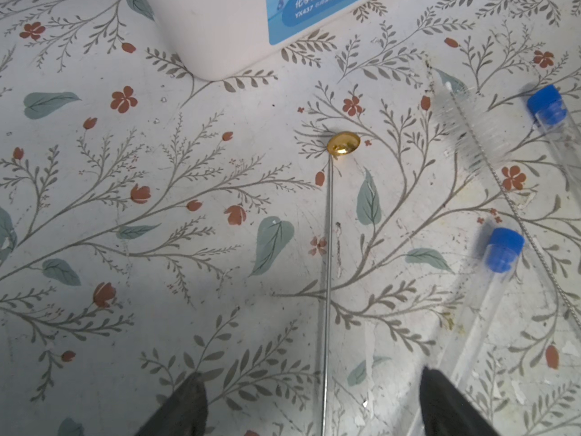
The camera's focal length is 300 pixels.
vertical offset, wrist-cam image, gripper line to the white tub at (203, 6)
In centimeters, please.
up by 10.5
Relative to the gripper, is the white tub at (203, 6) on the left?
yes
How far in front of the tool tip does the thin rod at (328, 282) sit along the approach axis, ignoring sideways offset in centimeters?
7.0
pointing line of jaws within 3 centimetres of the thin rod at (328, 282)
yes
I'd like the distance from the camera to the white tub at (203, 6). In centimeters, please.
13.6
